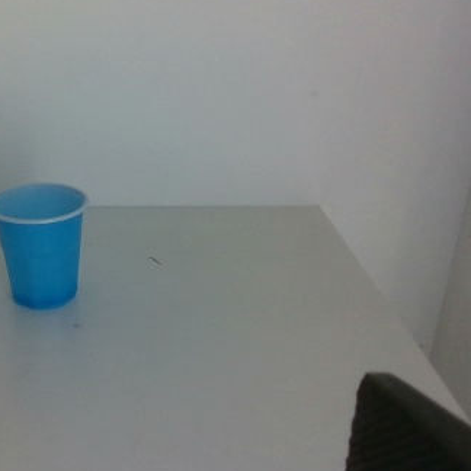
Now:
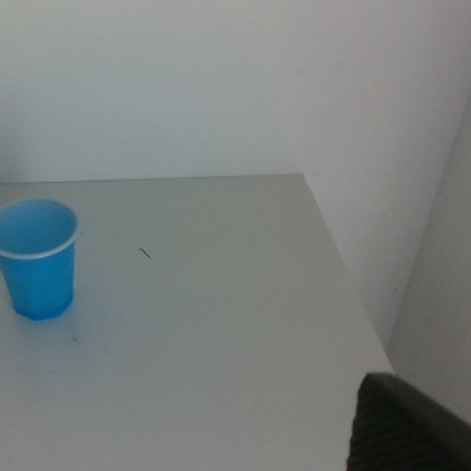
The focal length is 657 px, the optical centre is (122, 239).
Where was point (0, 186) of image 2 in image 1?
hidden
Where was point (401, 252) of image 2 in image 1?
[426, 304]
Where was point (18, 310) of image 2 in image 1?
[17, 299]
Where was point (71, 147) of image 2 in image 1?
[83, 169]
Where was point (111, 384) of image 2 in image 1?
[114, 363]
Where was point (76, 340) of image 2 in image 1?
[78, 326]
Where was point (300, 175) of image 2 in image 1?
[316, 207]
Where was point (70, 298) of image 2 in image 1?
[74, 291]
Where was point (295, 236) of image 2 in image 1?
[314, 251]
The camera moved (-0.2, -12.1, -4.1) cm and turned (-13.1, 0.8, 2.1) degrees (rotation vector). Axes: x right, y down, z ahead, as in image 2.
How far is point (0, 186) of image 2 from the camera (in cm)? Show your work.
Match in image 1: hidden, so can't triangulate
Estimated depth: about 67.7 cm
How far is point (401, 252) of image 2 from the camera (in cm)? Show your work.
Match in image 1: (426, 304)
Lens distortion: small
Without the rotation = (426, 304) rotated by (13.1, -0.8, -2.1) degrees = (416, 142)
Shift in y = 142 - 252 = -110 px
Pixels from centre = 142 - 239 = -97 px
Depth = (focal length * move down - pixels from centre * move ahead) / shift = (657 * (-12.1) - (-97) * (-4.1)) / (-110) = (-7949.7 - 397.7) / (-110) = -8347.4 / (-110) = 75.9 cm
